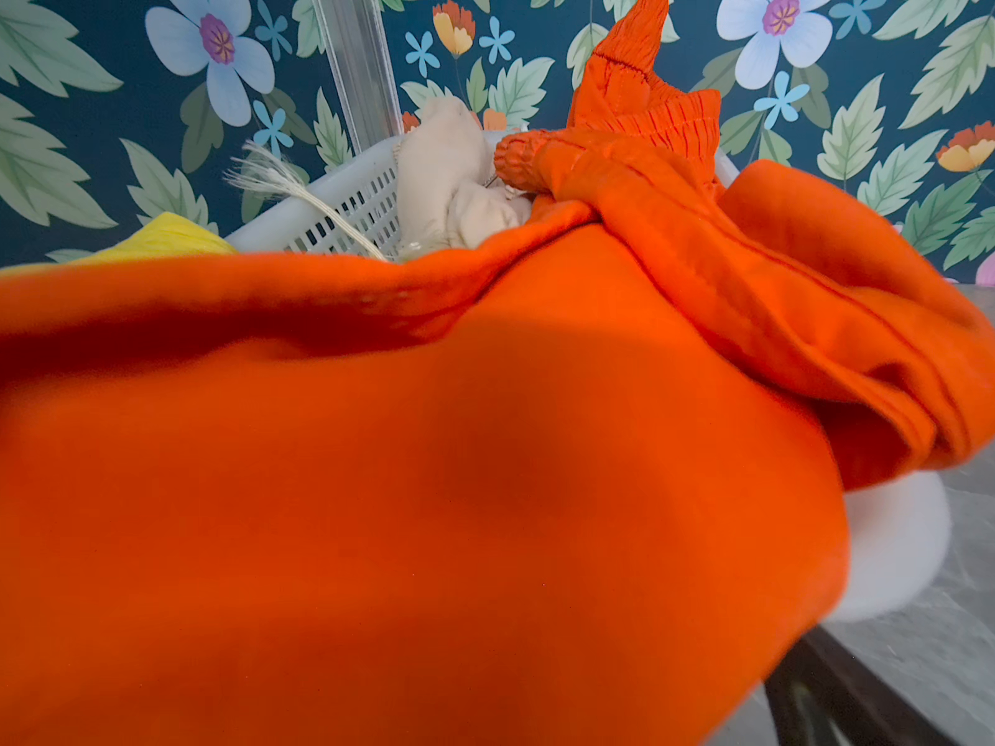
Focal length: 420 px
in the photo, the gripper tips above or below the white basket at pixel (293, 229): below
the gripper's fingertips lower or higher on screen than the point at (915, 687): higher
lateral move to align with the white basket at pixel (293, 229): left by 143 mm
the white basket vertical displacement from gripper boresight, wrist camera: up by 52 mm
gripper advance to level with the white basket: 186 mm
